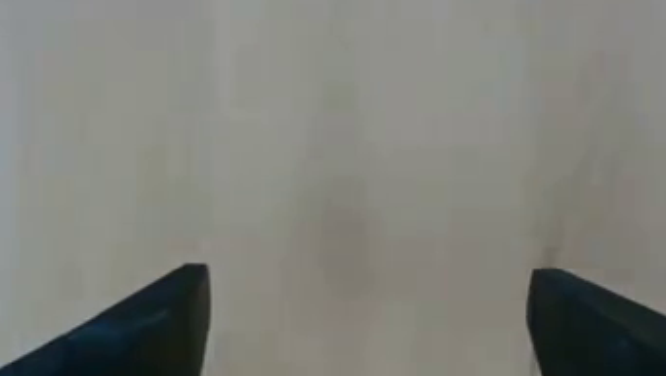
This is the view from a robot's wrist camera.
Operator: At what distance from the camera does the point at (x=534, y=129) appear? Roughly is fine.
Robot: 18 cm from the camera.
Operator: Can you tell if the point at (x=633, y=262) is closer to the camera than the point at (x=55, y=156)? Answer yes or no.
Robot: Yes
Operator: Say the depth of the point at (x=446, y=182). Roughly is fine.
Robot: It's about 18 cm away.
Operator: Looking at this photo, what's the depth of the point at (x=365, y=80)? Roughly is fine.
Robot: I'd say 19 cm.
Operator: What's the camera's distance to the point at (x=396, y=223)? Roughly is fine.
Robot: The camera is 18 cm from the point at (x=396, y=223).
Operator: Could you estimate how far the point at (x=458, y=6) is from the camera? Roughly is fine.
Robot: It's 18 cm away.
